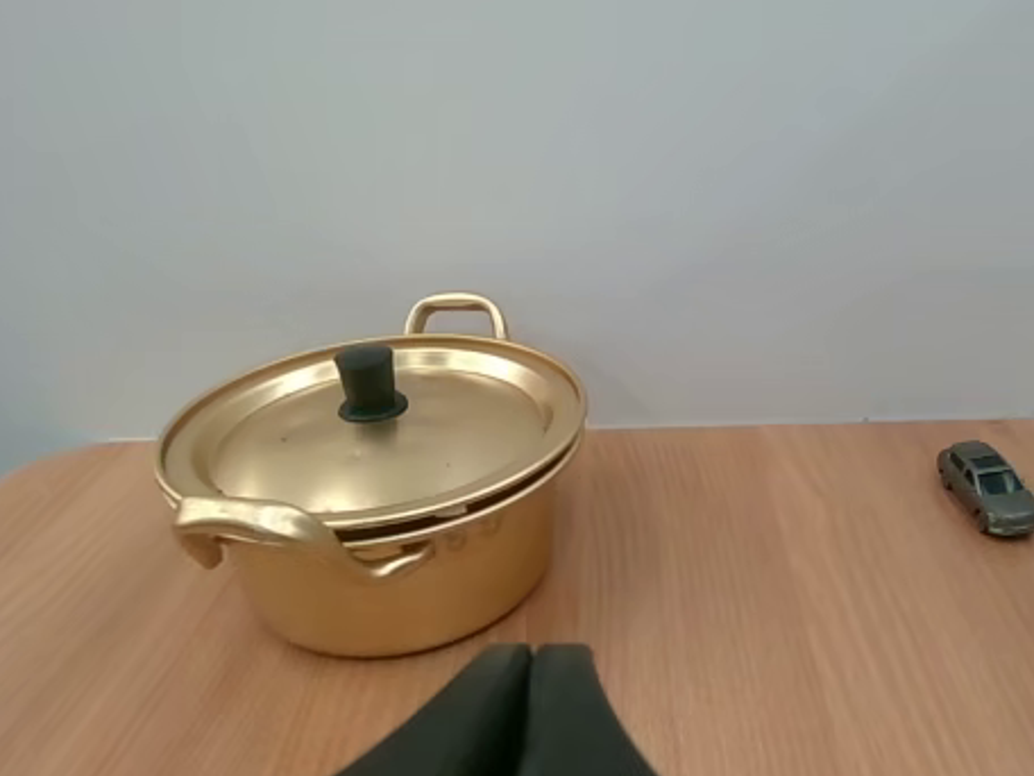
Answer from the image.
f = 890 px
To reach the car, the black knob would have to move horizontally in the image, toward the right.
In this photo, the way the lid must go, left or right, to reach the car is right.
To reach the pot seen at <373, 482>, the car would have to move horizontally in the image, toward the left.
